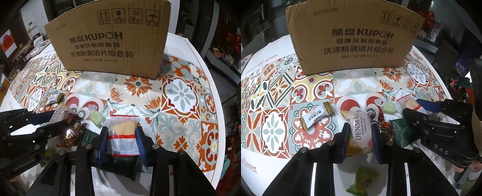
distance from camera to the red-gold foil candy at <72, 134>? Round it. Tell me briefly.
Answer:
5 in or so.
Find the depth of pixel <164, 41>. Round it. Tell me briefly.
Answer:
That's 4 in.
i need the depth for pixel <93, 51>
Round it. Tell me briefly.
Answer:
About 6 in.
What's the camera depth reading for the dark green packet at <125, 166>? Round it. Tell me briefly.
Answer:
Depth: 4 in.
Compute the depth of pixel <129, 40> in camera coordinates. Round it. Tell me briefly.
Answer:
Somewhere near 4 in.
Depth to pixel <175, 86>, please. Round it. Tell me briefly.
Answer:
7 in, roughly.
